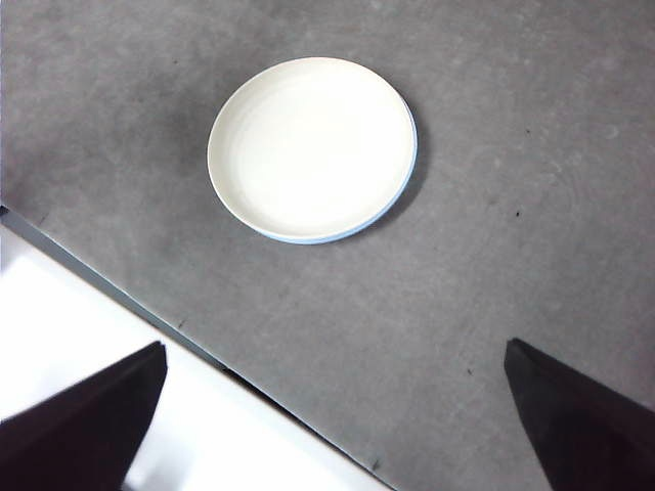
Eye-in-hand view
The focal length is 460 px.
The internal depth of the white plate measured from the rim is 2 centimetres.
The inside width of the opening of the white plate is 20 centimetres.
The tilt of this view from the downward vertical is 23 degrees.
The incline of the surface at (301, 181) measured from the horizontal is 1 degree.
